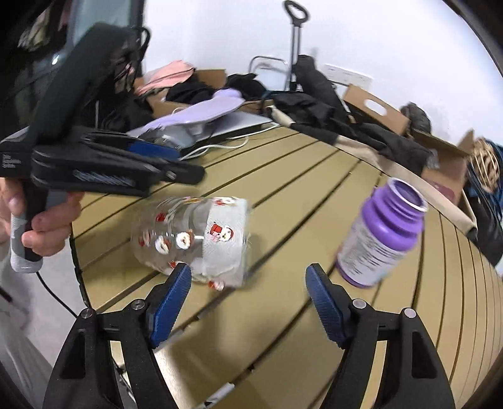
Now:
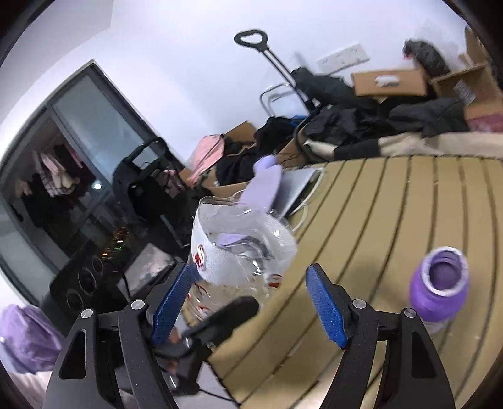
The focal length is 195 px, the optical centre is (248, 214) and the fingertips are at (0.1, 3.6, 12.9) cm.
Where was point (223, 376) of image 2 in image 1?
[83, 267]
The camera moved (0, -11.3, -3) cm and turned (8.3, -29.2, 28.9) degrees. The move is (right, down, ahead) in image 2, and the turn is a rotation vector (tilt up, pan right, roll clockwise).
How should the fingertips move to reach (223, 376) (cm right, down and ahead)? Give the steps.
Same point in image 1: (83, 267)
Lens distortion: too large to triangulate
Estimated depth ≈ 22.2 cm
Right of the camera ≈ -3.9 cm
Down from the camera ≈ 25.2 cm
From the fingertips = (right, down, depth) - fingertips = (-3.9, 25.2, 22.2) - (0.1, 3.6, 12.9) = (-4.0, 21.6, 9.3) cm
If I closed now, would that point be between the fingertips? no
